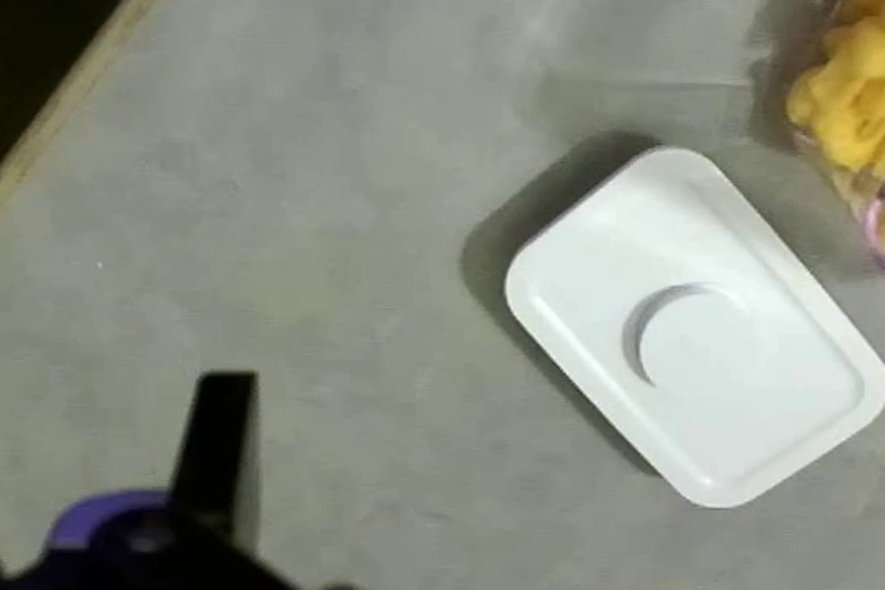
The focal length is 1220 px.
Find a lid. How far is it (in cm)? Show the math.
Position in the image: (755, 425)
Opposite edges: (601, 416), (792, 252)
Apparent span = √((792 − 601)² + (416 − 252)²) = 252 px
Physical span ≈ 10.7 cm
Distance = focal length × physical span / apparent span = 1220 × 10.7 / 252 = 51.8 cm
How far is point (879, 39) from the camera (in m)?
0.452
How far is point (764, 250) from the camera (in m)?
0.506
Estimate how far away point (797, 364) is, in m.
0.524
